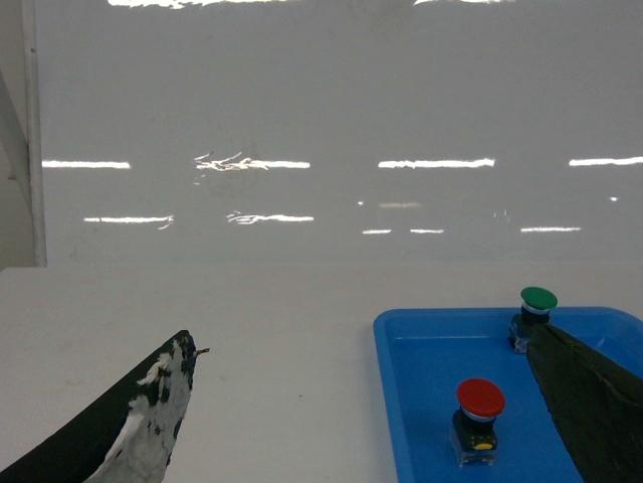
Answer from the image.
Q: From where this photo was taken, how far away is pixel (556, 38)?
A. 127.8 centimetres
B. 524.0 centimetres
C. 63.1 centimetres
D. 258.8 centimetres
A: C. 63.1 centimetres
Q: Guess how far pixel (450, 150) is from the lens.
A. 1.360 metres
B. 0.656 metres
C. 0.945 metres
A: B. 0.656 metres
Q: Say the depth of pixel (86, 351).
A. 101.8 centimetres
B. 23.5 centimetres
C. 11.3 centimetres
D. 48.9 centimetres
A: D. 48.9 centimetres
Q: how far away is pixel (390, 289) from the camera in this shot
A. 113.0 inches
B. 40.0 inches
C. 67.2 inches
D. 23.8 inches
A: D. 23.8 inches
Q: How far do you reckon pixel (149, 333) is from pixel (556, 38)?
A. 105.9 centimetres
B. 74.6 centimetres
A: B. 74.6 centimetres
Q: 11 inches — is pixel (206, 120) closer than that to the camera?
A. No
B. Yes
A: A. No
